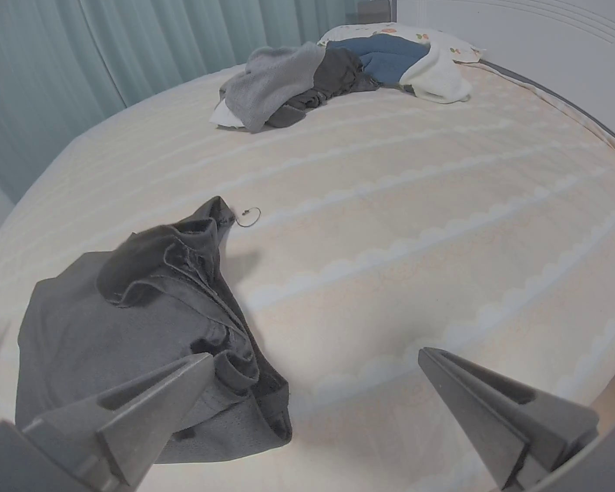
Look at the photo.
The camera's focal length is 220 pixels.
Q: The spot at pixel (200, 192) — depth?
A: About 9.9 inches
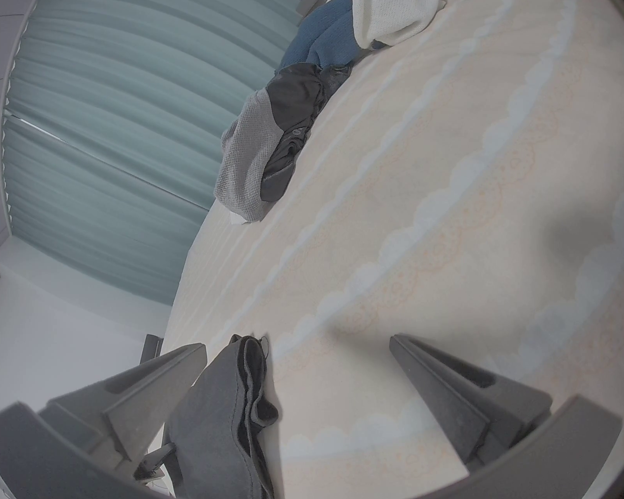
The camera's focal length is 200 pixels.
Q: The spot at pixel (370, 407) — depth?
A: About 3.2 inches
